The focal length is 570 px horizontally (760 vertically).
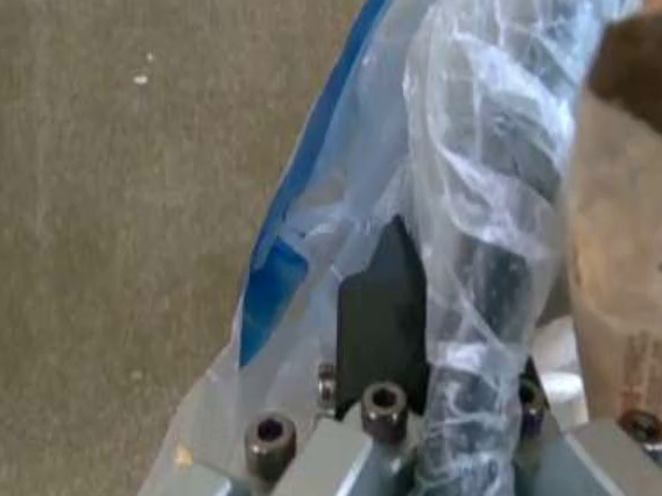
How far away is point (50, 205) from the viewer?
1.480ft

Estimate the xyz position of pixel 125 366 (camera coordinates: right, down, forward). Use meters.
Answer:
(-0.146, 0.064, 0.412)

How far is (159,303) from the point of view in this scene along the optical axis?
0.43 m

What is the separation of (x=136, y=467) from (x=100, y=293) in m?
0.10

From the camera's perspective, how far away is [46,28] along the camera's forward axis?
1.702 feet

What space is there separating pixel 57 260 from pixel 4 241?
0.131ft

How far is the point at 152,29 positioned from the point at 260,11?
10.4 cm

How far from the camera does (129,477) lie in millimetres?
383

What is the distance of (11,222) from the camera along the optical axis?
44.0 cm

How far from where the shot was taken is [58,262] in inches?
17.08

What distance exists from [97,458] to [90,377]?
4.4 cm

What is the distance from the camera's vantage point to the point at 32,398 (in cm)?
39.2

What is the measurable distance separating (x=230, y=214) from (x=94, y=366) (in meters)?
0.14

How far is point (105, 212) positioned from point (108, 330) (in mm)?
77

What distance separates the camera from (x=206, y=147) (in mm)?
499

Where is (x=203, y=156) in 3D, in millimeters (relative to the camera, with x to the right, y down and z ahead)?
(-108, -58, 494)

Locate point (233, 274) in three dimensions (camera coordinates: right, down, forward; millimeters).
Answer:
(-76, 16, 454)

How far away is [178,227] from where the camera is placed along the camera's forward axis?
46.3 cm
